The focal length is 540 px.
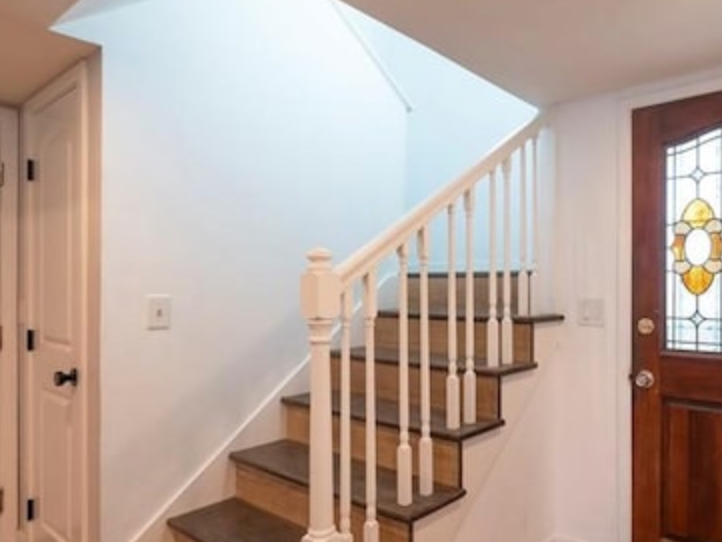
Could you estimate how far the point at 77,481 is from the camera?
2.18m

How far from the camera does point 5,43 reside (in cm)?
212

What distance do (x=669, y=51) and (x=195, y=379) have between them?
2.17 meters

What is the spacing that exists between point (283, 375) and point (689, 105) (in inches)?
82.1

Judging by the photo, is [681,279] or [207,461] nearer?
[681,279]

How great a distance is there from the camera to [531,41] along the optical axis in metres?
1.79

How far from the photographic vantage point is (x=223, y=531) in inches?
81.5

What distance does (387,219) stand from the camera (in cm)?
308

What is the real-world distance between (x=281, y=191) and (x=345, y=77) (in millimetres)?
748

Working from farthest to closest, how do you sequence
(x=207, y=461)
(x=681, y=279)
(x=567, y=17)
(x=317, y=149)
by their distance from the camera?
(x=317, y=149)
(x=207, y=461)
(x=681, y=279)
(x=567, y=17)

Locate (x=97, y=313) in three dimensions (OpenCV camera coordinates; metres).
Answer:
(-0.89, 0.16, 2.08)

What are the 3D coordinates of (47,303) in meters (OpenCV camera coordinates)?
(-1.27, 0.15, 2.52)

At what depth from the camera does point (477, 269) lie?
3015mm

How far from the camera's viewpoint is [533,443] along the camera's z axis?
218 cm

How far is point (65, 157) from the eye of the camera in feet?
7.77

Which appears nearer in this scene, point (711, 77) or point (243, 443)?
point (711, 77)

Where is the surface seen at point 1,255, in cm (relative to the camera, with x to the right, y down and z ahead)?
(-157, -6, 276)

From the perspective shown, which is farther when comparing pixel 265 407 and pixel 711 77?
pixel 265 407

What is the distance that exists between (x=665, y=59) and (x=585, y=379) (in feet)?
4.29

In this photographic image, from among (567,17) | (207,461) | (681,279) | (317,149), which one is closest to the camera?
(567,17)

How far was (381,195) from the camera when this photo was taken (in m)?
3.06

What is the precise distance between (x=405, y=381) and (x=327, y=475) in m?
0.42

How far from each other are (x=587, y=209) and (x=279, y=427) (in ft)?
5.64
